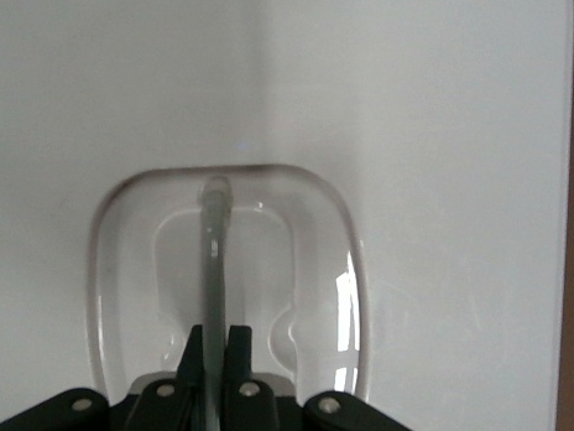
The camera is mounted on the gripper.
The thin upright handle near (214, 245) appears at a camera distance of 0.17 meters.
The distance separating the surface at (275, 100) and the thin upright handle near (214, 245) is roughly 0.05 meters.
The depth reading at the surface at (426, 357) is 0.18 meters.
